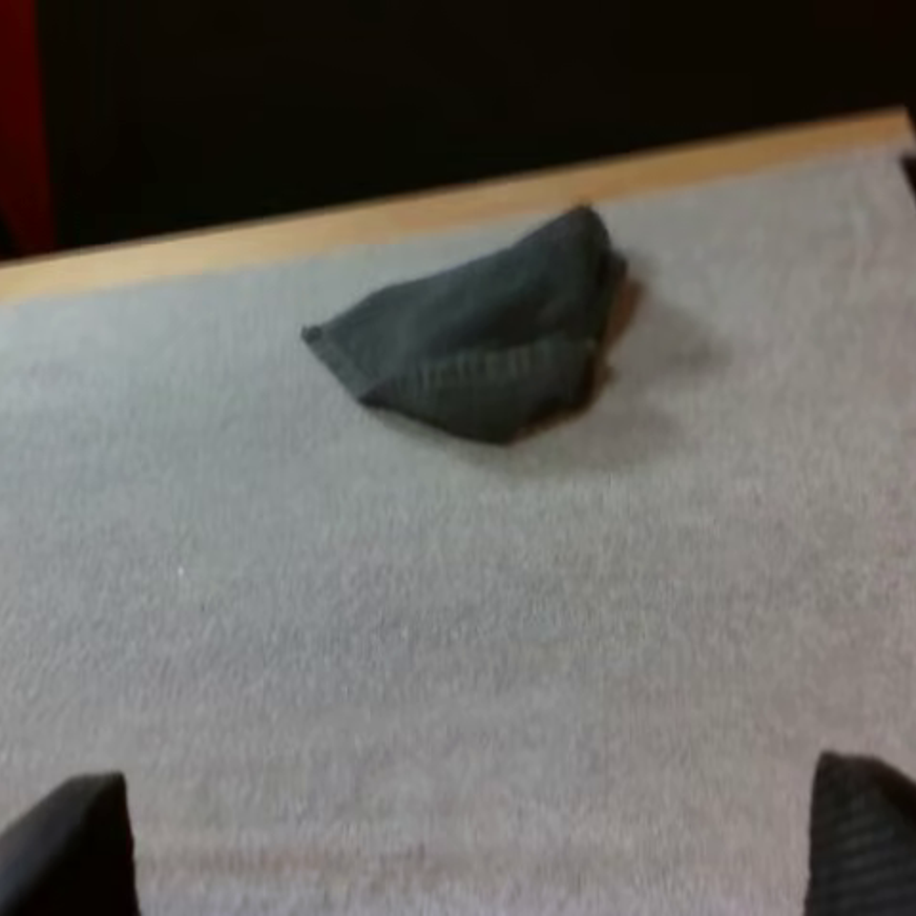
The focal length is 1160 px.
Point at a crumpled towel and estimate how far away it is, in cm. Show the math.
Position in the image: (481, 344)
Edges: (357, 401), (612, 294)
Apparent size = sqrt((612 - 357)^2 + (401 - 294)^2) = 277 px
True size: about 14.7 cm
Distance = focal length * true size / apparent size = 1160 * 14.7 / 277 = 61.6 cm
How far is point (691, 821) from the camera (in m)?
0.40
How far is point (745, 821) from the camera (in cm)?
39.8
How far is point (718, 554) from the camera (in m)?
0.48
